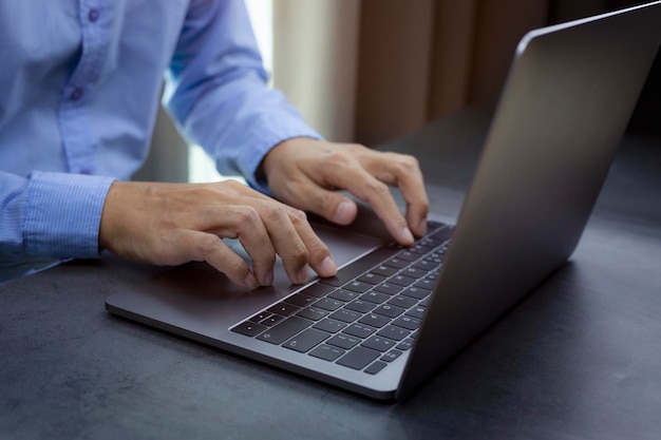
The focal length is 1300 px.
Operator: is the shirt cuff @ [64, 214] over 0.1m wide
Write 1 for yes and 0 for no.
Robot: 0
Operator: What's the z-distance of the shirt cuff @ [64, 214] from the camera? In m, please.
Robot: 1.050m
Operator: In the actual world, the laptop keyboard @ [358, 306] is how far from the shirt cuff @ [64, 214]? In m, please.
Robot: 0.259m
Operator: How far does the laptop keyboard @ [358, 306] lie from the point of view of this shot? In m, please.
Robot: 0.968m
